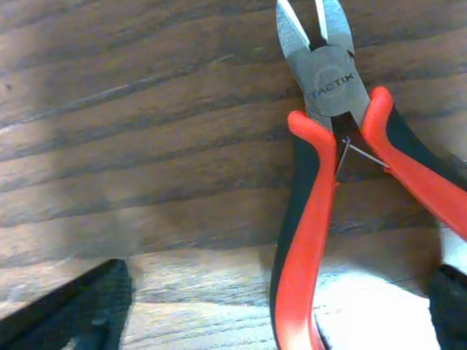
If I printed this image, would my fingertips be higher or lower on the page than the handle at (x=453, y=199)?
Lower.
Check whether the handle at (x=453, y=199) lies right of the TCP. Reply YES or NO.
YES.
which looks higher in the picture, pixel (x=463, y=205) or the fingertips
Pixel (x=463, y=205).
